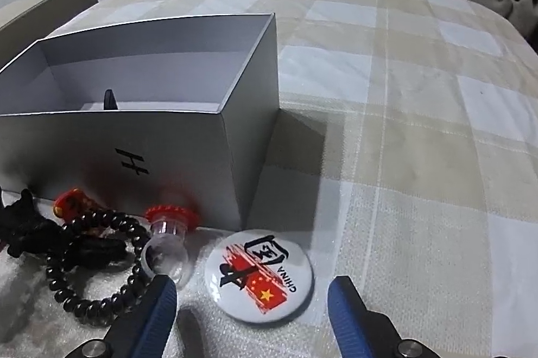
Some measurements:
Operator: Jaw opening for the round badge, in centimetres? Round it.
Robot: ~4 centimetres
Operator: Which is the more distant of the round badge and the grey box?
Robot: The grey box
